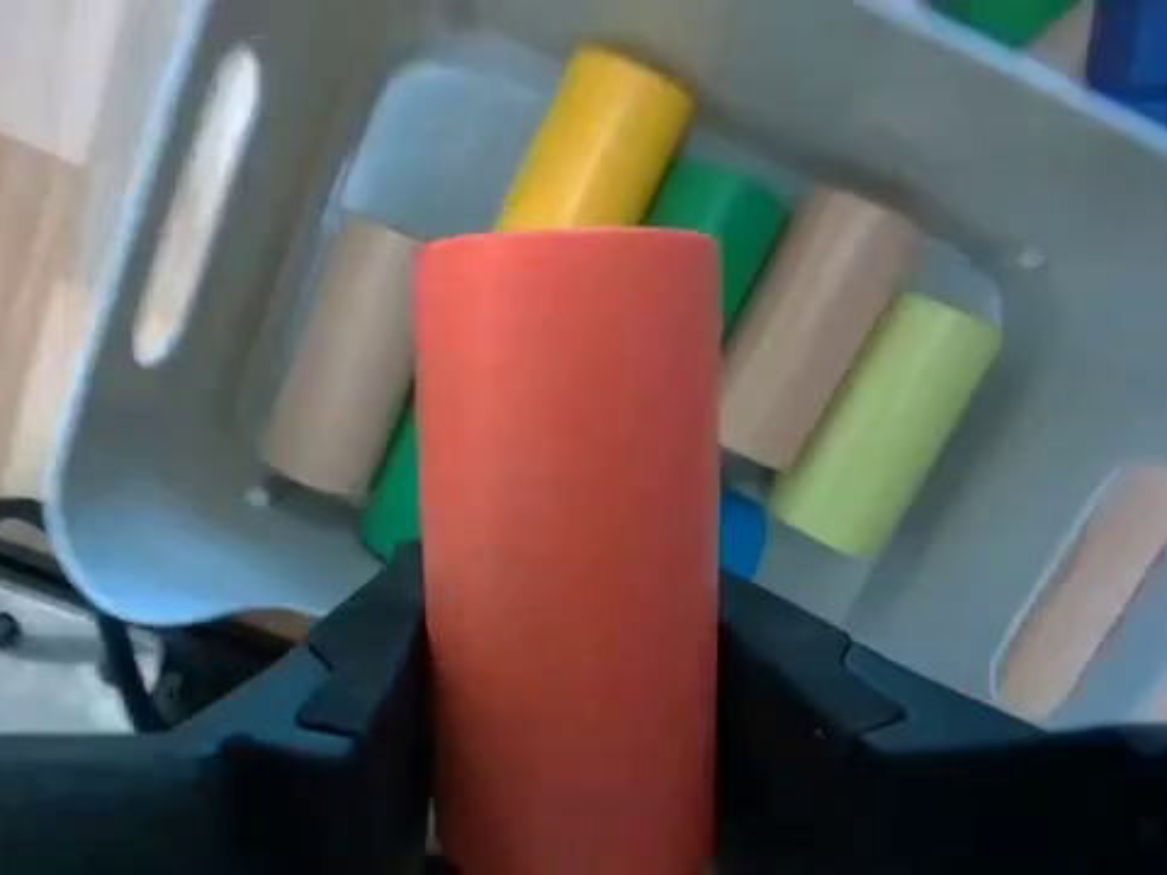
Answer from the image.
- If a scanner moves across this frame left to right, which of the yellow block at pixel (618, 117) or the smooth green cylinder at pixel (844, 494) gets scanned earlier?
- The yellow block
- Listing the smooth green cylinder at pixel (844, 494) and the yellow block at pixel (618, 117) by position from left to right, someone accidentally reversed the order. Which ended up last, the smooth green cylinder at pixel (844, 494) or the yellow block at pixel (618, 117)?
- The yellow block
